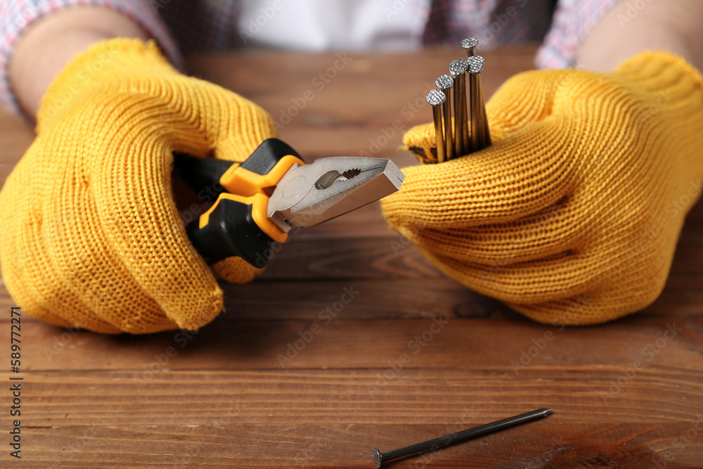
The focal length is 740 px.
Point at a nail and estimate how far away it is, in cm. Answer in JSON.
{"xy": [460, 107], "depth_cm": 34.7}
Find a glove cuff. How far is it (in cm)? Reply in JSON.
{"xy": [99, 72], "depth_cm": 44.4}
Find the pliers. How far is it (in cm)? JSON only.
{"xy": [278, 197], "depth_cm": 34.6}
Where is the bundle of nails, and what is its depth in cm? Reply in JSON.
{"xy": [461, 107], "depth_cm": 34.7}
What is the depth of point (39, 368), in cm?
39.5
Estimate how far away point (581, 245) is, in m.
0.380
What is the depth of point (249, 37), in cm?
66.0
